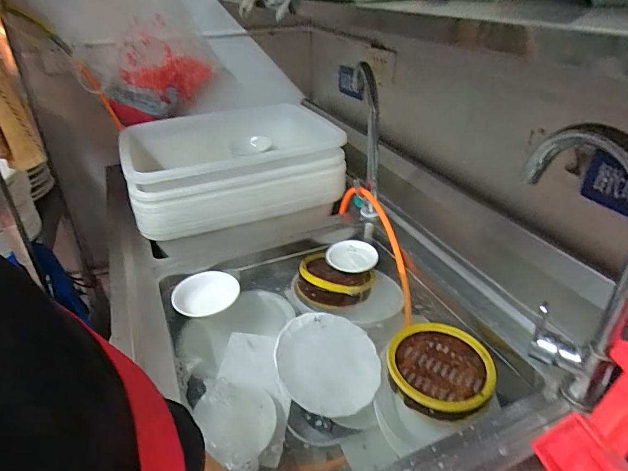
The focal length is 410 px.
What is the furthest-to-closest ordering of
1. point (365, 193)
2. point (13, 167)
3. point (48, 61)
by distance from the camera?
point (48, 61)
point (365, 193)
point (13, 167)

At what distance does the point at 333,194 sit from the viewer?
104.1cm

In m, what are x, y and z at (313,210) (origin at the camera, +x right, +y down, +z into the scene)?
(-0.002, -0.064, 1.042)

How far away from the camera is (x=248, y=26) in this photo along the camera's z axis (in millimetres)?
1221

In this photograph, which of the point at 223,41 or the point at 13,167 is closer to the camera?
the point at 13,167

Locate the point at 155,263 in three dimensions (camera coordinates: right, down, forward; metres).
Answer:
(-0.339, 0.060, 0.850)

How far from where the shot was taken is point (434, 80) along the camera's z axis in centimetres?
99.0

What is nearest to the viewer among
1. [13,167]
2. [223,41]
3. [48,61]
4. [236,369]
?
[236,369]

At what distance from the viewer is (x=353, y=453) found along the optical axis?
0.641 metres

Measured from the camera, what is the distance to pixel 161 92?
117.5cm

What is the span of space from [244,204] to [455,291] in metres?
0.495

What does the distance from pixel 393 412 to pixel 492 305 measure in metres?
0.253

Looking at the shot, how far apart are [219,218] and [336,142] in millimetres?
334

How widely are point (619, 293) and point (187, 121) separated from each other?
1.036 meters

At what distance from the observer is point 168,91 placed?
1.195 metres

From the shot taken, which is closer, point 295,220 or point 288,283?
point 288,283

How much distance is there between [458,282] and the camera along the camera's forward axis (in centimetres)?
79.2

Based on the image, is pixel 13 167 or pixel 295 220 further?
pixel 295 220

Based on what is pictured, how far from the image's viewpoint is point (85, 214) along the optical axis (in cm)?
139.6

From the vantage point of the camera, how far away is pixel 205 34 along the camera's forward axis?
1.265 m

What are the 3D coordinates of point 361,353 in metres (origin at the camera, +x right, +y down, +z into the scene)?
(0.084, 0.209, 0.722)

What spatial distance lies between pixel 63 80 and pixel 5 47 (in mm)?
166

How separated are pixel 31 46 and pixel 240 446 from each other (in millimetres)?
1137
